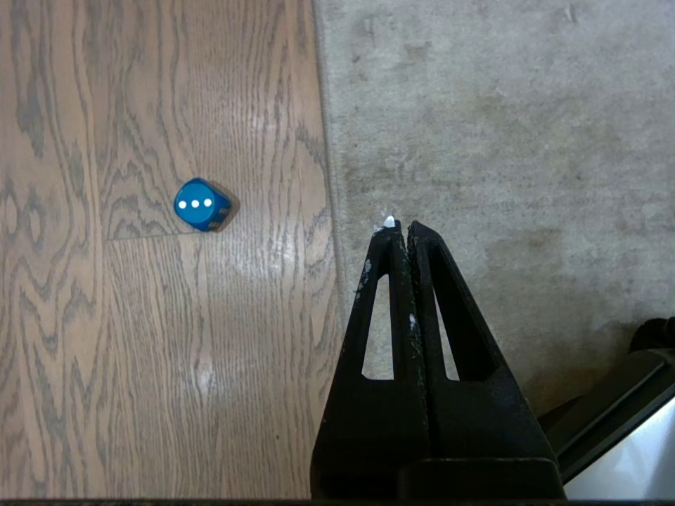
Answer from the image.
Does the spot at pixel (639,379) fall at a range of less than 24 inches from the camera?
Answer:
yep
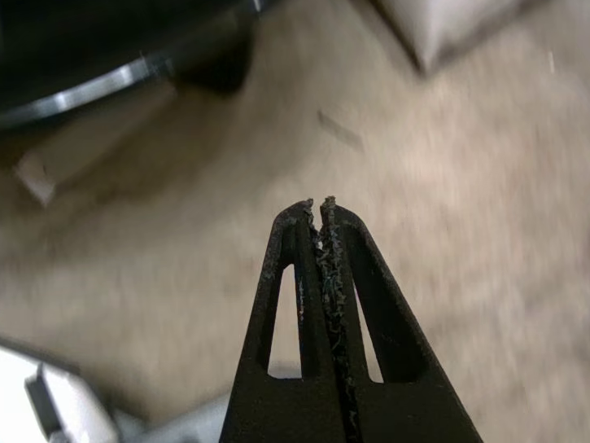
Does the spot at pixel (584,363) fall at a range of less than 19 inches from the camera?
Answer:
nope
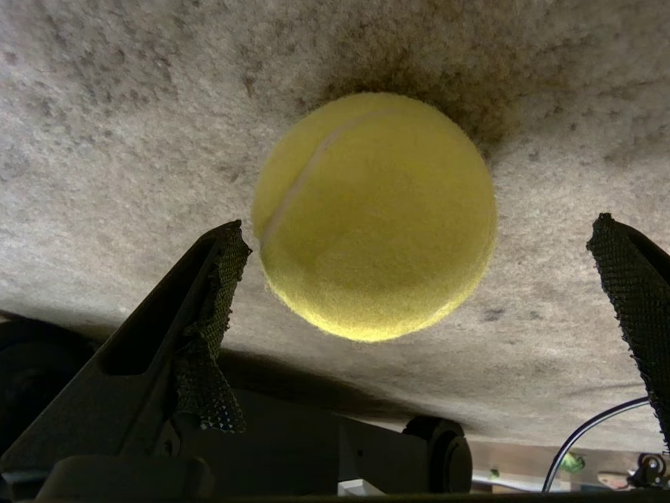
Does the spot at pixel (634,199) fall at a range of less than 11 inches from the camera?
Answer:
yep
